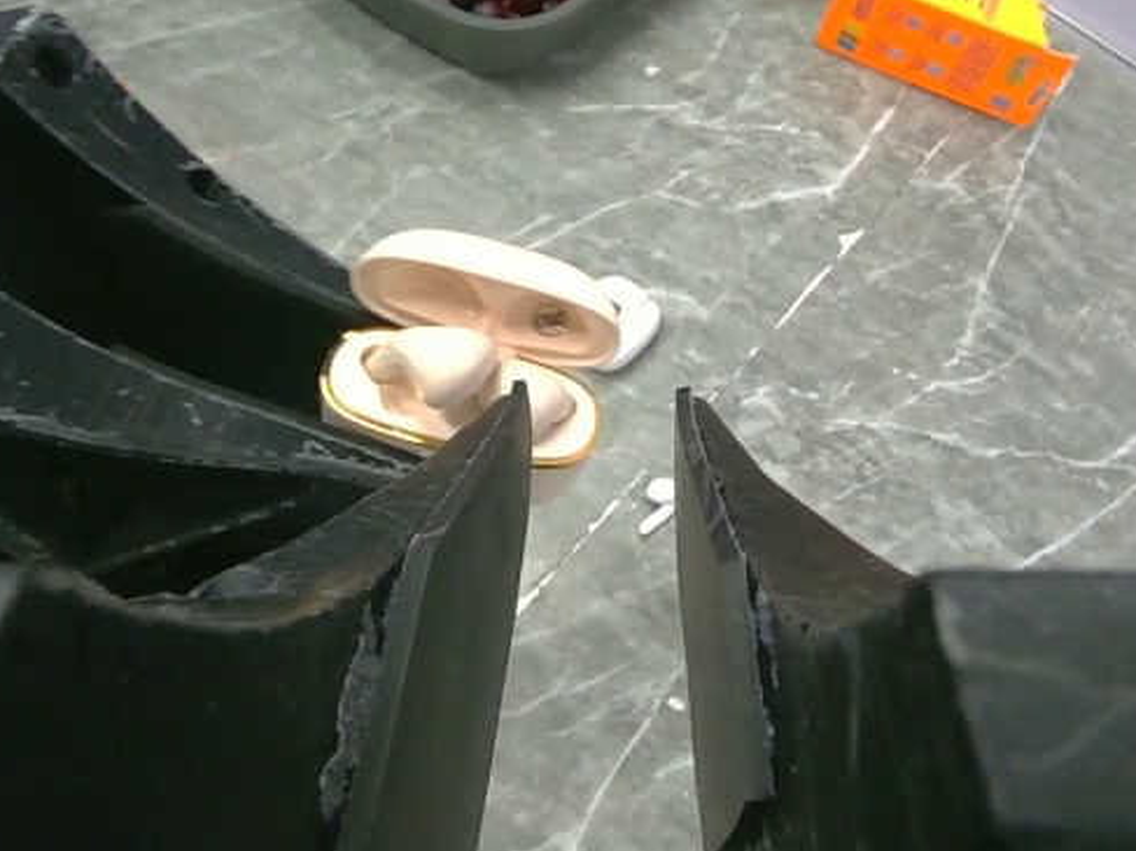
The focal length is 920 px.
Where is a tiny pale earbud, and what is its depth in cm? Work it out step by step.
Position in the image: (444, 362)
Endpoints: (365, 368), (495, 368)
Size in pixels = 495 - 365 = 130 px
Physical size ≈ 2.5 cm
Distance from the camera = focal length × physical size / size in pixels = 920 × 2.5 / 130 = 17.7 cm
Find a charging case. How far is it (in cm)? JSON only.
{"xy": [549, 315], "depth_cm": 18.2}
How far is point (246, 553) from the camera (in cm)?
17.4
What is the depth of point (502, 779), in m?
0.41
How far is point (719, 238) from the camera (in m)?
0.56
